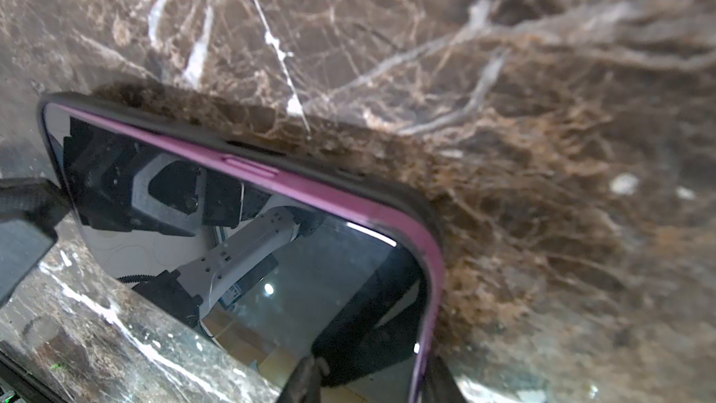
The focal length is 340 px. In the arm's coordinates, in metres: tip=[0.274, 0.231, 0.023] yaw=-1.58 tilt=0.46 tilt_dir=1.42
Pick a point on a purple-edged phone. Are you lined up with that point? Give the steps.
Purple-edged phone: at (288, 253)
Going straight down, the gripper lands at: (367, 372)
Error right in the picture ≈ -0.021 m
Error up in the picture ≈ 0.032 m
Picture right, in the arm's axes = (cos(yaw), sin(yaw)) = (cos(-1.58), sin(-1.58)) = (-0.009, -1.000)
Picture up, in the arm's axes = (-sin(yaw), cos(yaw)) = (1.000, -0.009)
Move = error right · picture right + error up · picture up = -0.021 · (-0.009, -1.000) + 0.032 · (1.000, -0.009) = (0.032, 0.021) m
Target = tip + move = (0.274, 0.231) + (0.032, 0.021) = (0.306, 0.252) m
Length of the move = √(0.032² + 0.021²) = 0.038 m
Lined up (within 0.02 m)? 0.038 ≥ 0.02, so no
